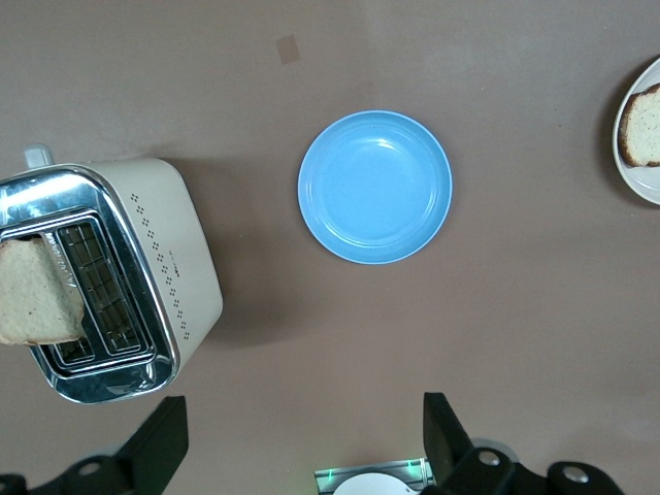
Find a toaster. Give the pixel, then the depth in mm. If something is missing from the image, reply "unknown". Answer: [170, 258], 438 millimeters
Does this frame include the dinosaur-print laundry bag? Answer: no
